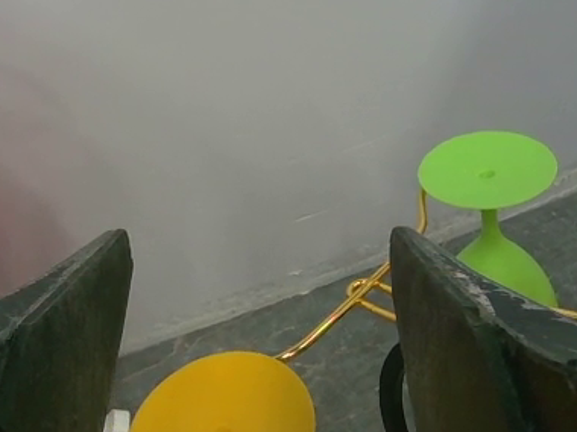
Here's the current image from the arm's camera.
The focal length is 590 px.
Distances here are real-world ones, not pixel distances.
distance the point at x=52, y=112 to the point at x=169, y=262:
19.1 cm.
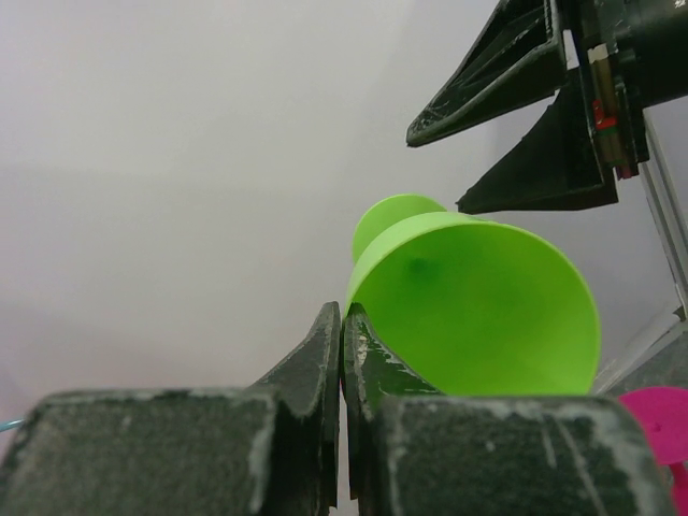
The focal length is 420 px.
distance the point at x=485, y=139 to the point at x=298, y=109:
28.2 cm.
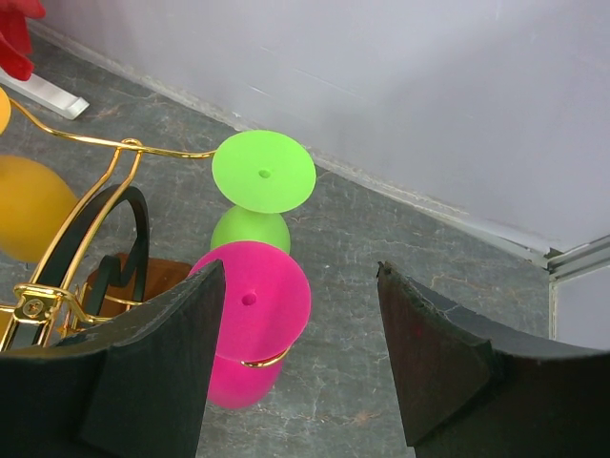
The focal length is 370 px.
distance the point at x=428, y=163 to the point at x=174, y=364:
52.4 cm.
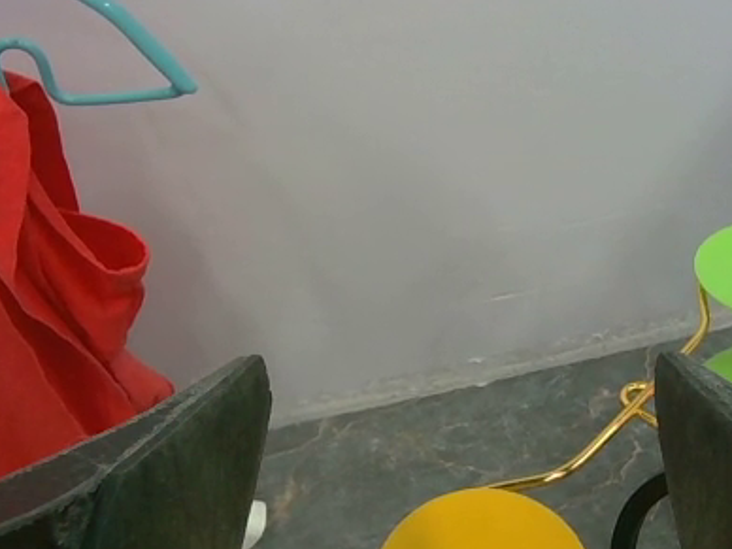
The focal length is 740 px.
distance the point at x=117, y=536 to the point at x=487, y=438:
54.6 cm.
